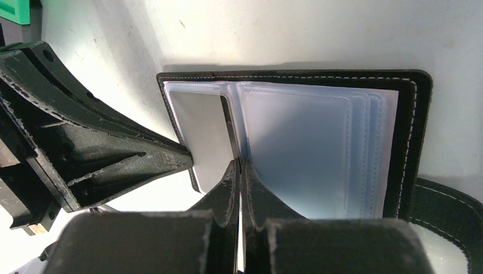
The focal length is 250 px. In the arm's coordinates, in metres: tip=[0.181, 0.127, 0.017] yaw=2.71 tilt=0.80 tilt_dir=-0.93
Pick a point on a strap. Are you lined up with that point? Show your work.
Strap: pixel (445, 210)
Going straight down, the gripper lands at: (244, 163)
Error right in the picture ~ 0.095 m
Error up in the picture ~ 0.024 m (as if seen from straight overhead; perspective puts the point's pixel below the landing spot)
Picture right, in the arm's axes = (cos(yaw), sin(yaw)) = (cos(2.71), sin(2.71)) = (-0.908, 0.418)
Picture up, in the arm's axes = (-sin(yaw), cos(yaw)) = (-0.418, -0.908)
Move = error right * picture right + error up * picture up = 0.095 * (-0.908, 0.418) + 0.024 * (-0.418, -0.908) = (-0.096, 0.018) m
New position = tip + move = (0.181, 0.127) + (-0.096, 0.018) = (0.085, 0.145) m
Length of the move = sqrt((-0.096)**2 + 0.018**2) = 0.098 m
Lined up (within 0.02 m)? 0.098 >= 0.02, so no
